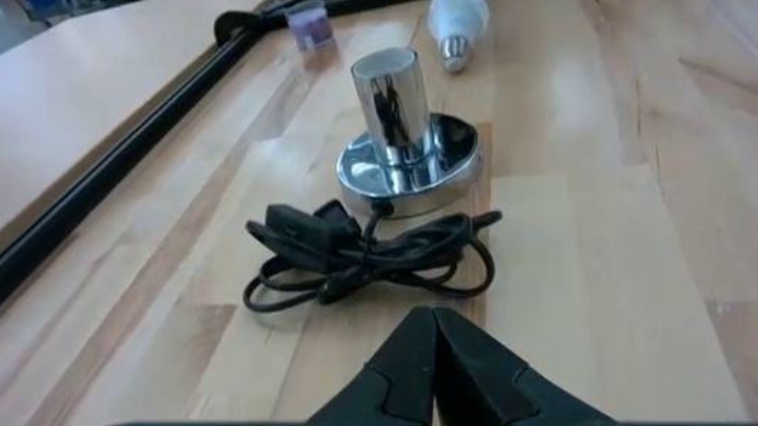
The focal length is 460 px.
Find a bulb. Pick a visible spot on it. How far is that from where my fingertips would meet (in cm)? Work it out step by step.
Where the fingertips would meet: at (433, 327), depth ≈ 11.0 cm
Bulb: at (458, 15), depth ≈ 41.5 cm
Forward = object depth - fingertip depth = 41.5 - 11.0 = 30.5 cm
Right of the fingertips ≈ 5.1 cm
Down from the fingertips ≈ -22.7 cm
Distance = √(forward² + right² + down²) = √(30.5² + 5.1² + (-22.7)²) = 38.4 cm
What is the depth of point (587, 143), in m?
0.30
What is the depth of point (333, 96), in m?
0.45
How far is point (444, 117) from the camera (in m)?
0.32
